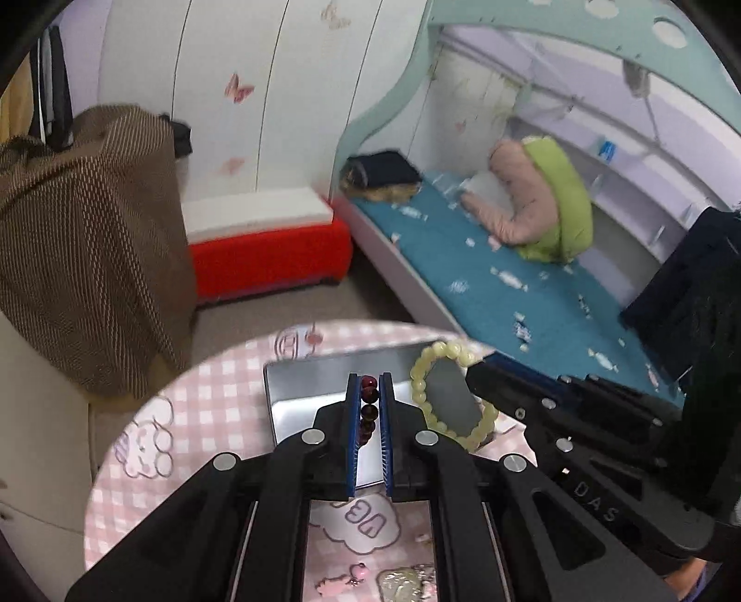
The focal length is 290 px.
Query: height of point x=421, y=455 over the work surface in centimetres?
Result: approximately 15.6 cm
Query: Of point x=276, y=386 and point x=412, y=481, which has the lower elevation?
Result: point x=276, y=386
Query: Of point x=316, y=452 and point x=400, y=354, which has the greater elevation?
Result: point x=316, y=452
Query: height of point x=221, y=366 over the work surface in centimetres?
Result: approximately 0.0 cm
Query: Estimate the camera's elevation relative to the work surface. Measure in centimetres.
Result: approximately 23.3 cm
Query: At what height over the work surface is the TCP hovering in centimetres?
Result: approximately 11.8 cm
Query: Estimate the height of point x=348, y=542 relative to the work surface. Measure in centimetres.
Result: approximately 0.0 cm
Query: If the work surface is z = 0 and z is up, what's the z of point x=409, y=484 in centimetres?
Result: approximately 15.9 cm
